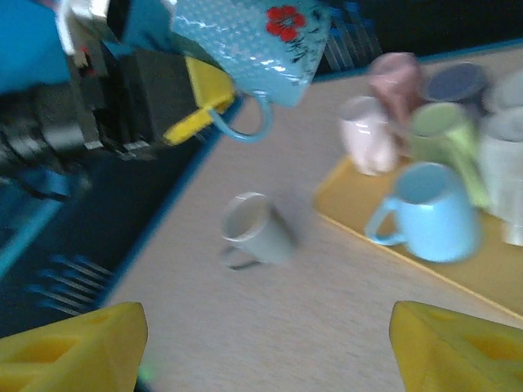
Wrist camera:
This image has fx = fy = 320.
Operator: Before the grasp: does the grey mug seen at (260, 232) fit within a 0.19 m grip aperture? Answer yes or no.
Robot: Yes.
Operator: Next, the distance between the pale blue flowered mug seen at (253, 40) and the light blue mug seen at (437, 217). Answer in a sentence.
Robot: From the pale blue flowered mug seen at (253, 40) to the light blue mug seen at (437, 217) it is 0.235 m.
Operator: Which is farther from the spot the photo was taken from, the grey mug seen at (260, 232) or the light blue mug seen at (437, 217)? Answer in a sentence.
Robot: Of the grey mug seen at (260, 232) and the light blue mug seen at (437, 217), the more distant from the viewpoint is the grey mug.
